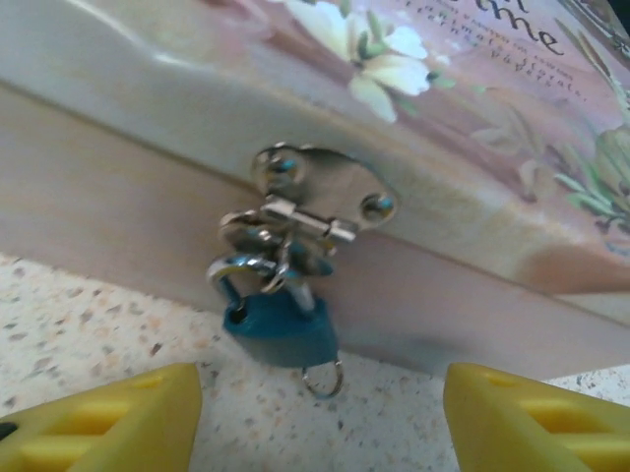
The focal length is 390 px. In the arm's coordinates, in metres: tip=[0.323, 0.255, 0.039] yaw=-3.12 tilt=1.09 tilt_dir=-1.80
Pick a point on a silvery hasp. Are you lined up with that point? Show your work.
Silvery hasp: at (315, 202)
Going straight down, the gripper lands at: (281, 402)
Gap right in the image ~ -0.023 m, ignoring height (the point only appears right of the landing spot because of the viewpoint)
Gap up in the image ~ 0.015 m
Image right, in the arm's axes = (cos(yaw), sin(yaw)) = (cos(-3.12), sin(-3.12)) = (-1.000, -0.022)
Image up, in the arm's axes = (-sin(yaw), cos(yaw)) = (0.022, -1.000)
Move = gap right * image right + gap up * image up = -0.023 * (-1.000, -0.022) + 0.015 * (0.022, -1.000) = (0.023, -0.014) m
Goal = tip + move = (0.323, 0.255) + (0.023, -0.014) = (0.346, 0.241) m
Distance to move = sqrt(0.023**2 + (-0.014)**2) = 0.027 m
Lined up (within 0.02 m)? 0.027 >= 0.02, so no
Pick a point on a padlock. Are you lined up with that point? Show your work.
Padlock: at (280, 329)
Going straight down, the gripper lands at: (281, 402)
Gap right in the image ~ -0.014 m
Gap up in the image ~ 0.009 m
Image right, in the arm's axes = (cos(yaw), sin(yaw)) = (cos(-3.12), sin(-3.12)) = (-1.000, -0.022)
Image up, in the arm's axes = (-sin(yaw), cos(yaw)) = (0.022, -1.000)
Move = gap right * image right + gap up * image up = -0.014 * (-1.000, -0.022) + 0.009 * (0.022, -1.000) = (0.014, -0.009) m
Goal = tip + move = (0.323, 0.255) + (0.014, -0.009) = (0.337, 0.246) m
Distance to move = sqrt(0.014**2 + (-0.009)**2) = 0.017 m
Lined up (within 0.02 m)? 0.017 < 0.02, so yes
